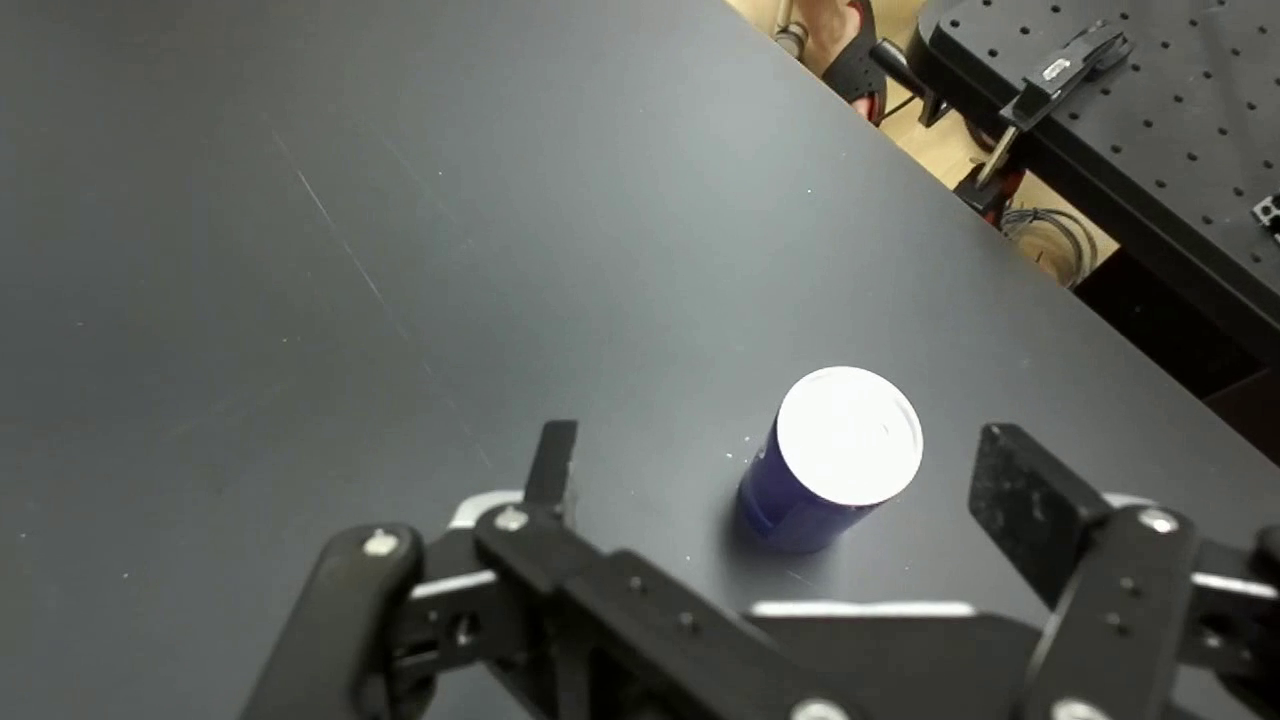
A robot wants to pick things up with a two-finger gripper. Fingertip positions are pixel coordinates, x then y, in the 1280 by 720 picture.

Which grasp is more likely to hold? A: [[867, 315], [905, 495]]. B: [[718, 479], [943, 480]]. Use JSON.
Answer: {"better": "B", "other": "slips"}

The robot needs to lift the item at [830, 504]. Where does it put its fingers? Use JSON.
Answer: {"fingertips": [[756, 397], [904, 522]]}

